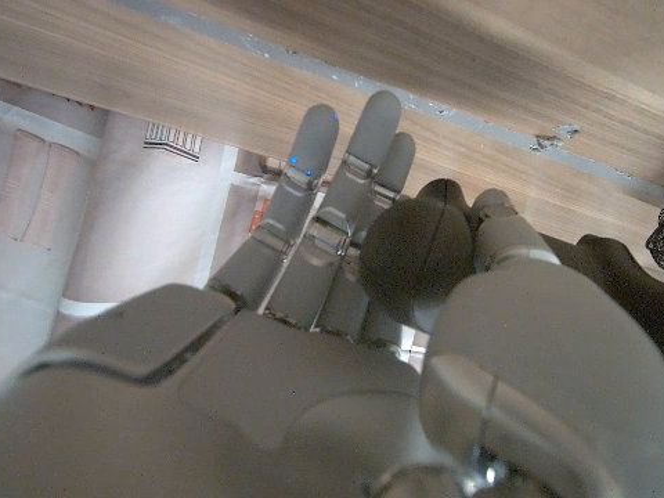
Query: Length of the straight line joining the surface at (542, 76) and the surface at (6, 170)? (Unit: cm)
Result: 61.3 cm
Query: Depth of the surface at (621, 50) from the viewer? (Unit: cm)
Result: 12.7 cm
Query: Straight-line distance, the surface at (58, 227) to the surface at (461, 69)? (Unit: cm)
Result: 53.5 cm
Query: Can you tell how far the surface at (20, 33) is from the camera? (Unit: cm)
Result: 28.2 cm
Query: What's the length of the vector from the surface at (20, 33) to the surface at (621, 50)? (Unit: cm)
Result: 41.3 cm
Query: What's the distance to the surface at (542, 76) from the camera position? (Unit: cm)
Result: 15.6 cm
